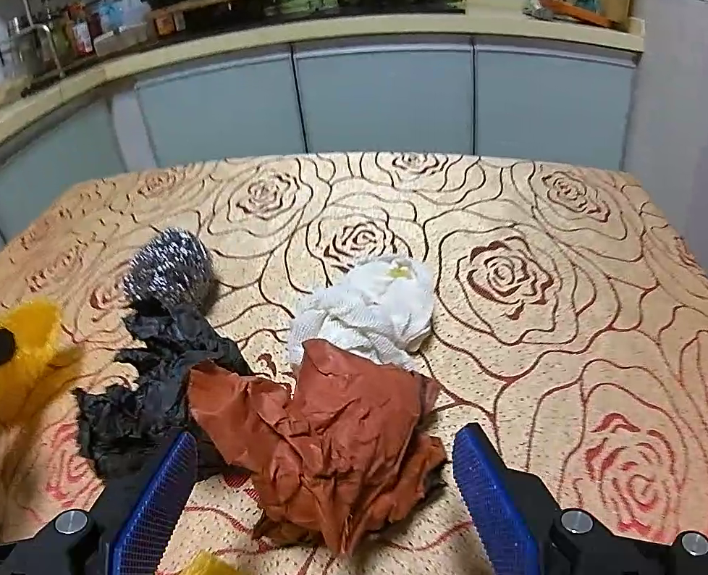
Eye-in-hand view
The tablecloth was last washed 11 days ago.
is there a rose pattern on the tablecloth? yes, there is
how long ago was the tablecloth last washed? 11 days ago
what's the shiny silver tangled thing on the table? a steel scourer
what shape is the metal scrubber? It's a roundish ball.
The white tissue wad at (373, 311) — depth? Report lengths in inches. 7.6
